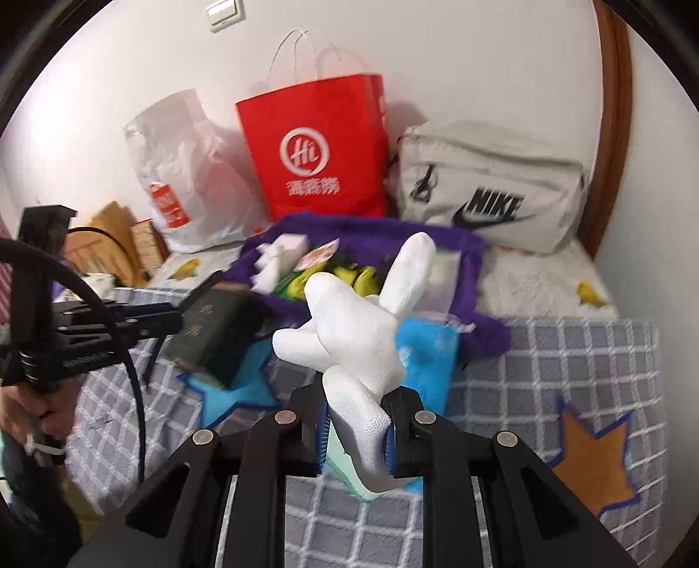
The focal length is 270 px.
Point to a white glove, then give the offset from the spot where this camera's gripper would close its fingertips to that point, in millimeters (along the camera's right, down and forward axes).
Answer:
(354, 341), offset (-2, -21, -33)

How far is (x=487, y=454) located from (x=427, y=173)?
407 mm

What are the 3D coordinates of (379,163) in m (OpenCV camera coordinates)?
(0.040, -0.219, 0.399)

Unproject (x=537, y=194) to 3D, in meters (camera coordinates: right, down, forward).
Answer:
(0.289, -0.164, 0.333)

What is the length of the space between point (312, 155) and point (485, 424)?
1.442 feet

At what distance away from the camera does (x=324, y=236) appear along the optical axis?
0.463m

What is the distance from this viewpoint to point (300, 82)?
40.6cm

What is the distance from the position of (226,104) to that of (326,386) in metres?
0.658

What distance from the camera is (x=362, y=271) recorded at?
1.170 ft

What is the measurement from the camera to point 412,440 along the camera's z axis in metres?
0.071

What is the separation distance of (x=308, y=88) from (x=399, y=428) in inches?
17.02

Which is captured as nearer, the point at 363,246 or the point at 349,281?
the point at 349,281

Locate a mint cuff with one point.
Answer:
[349, 471]

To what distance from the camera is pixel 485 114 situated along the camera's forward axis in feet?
1.291

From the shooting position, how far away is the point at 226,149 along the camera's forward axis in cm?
52.9

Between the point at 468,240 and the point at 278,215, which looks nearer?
the point at 468,240

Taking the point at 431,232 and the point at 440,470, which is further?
the point at 431,232

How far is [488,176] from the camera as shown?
34.6 centimetres

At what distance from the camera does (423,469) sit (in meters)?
0.063
